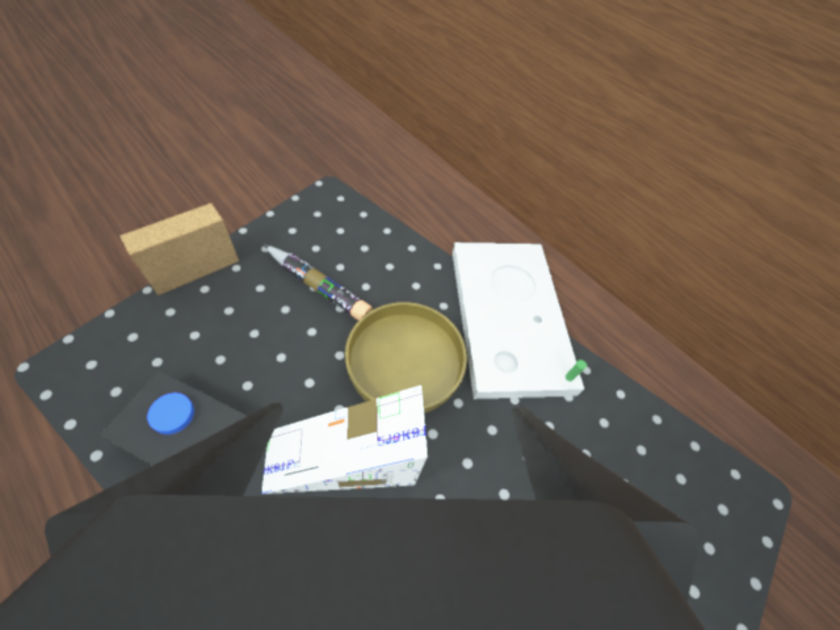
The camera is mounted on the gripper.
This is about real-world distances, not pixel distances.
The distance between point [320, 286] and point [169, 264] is 12.4 cm.
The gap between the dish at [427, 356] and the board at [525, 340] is 0.5 cm.
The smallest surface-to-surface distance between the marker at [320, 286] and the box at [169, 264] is 2.5 cm.
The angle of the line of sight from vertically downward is 33 degrees.
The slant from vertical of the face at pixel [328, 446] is 54 degrees.
